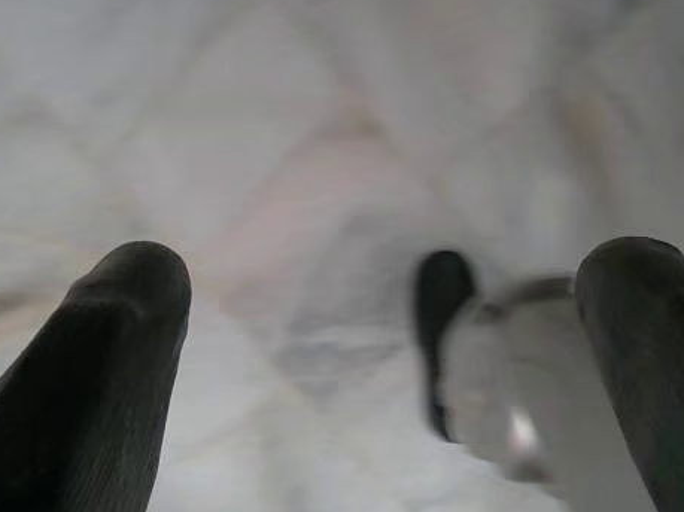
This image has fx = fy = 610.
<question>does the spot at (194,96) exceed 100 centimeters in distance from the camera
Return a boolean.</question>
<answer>False</answer>
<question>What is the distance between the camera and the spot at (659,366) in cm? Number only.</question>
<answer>7.8</answer>
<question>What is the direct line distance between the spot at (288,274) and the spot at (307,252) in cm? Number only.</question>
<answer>3.0</answer>
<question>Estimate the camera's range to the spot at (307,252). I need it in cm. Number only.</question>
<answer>61.7</answer>
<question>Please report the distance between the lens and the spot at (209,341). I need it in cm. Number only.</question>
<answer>62.2</answer>
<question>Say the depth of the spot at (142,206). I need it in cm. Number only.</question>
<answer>61.5</answer>
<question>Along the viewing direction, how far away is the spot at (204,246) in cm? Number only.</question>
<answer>61.7</answer>
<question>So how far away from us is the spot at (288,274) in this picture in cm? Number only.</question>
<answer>61.8</answer>
